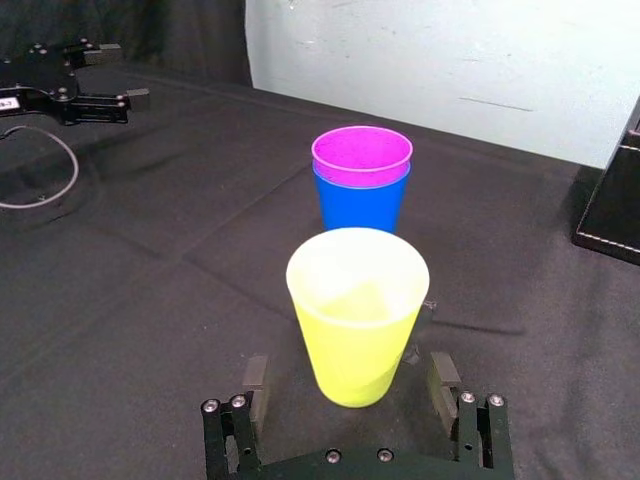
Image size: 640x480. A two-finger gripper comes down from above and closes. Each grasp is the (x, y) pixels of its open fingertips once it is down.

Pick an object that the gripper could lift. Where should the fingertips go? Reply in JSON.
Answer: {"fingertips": [[269, 309], [442, 318]]}

